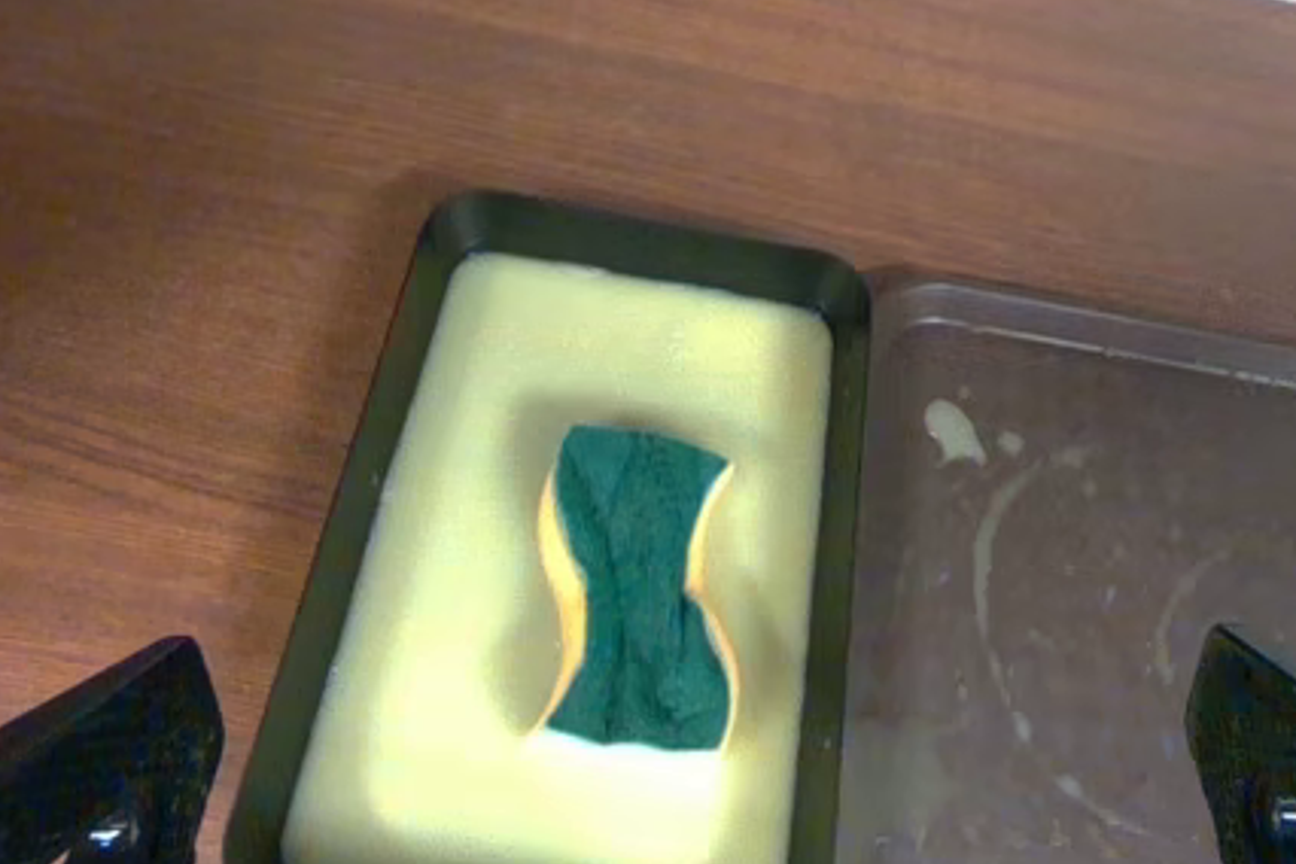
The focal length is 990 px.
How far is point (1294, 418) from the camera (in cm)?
46.2
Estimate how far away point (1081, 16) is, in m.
0.582
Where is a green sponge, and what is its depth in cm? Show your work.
Pixel: (643, 582)
Opposite edges: (638, 743), (645, 429)
Span in pixels = √((645 − 638)² + (743 − 429)²) = 314 px
Real span ≈ 11.1 cm
Depth = focal length × real span ÷ span in pixels = 990 × 11.1 ÷ 314 = 35.0 cm
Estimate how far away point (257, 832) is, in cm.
32.1
